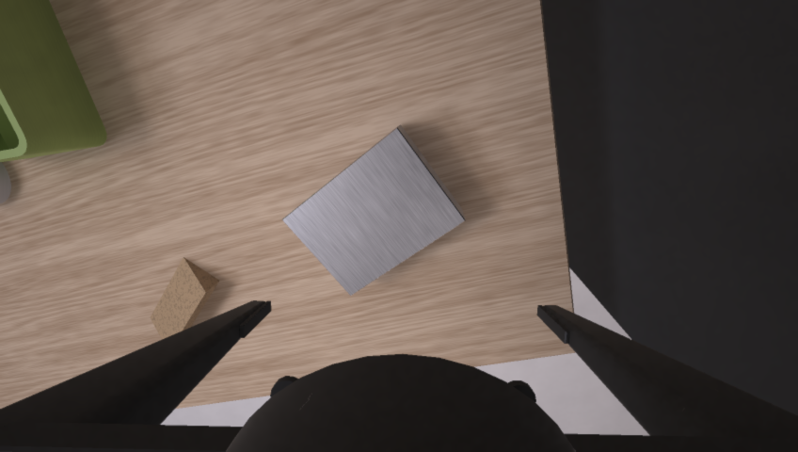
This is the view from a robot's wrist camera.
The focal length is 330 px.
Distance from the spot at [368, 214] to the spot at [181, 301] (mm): 242
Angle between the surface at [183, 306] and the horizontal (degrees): 28
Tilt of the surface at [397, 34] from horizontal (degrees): 0
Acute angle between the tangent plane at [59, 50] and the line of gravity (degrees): 0
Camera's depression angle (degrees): 69
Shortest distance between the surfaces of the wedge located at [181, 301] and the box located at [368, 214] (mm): 128
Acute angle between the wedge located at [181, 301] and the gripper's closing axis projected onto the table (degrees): 53
